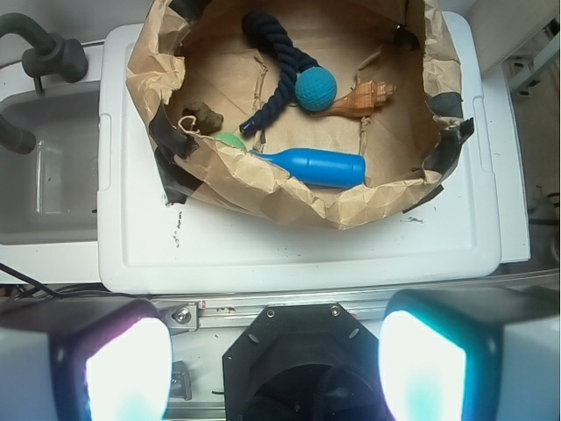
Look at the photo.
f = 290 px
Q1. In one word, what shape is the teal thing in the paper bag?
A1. Round

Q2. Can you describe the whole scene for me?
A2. An open brown paper bag with dark tape on it sits on a white surface beside a grey sink. Inside are several items, including a dark rope, a ball, a blue bottle-shaped object and an orange-brown shell. Parts of the gripper, with two brightly glowing areas, show along the bottom.

Q3. Please determine whether the paper bin at pixel (351,206) is closer to the camera than the white lid at pixel (290,251). Yes or no?
A3. Yes

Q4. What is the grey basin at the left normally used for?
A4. Washing things

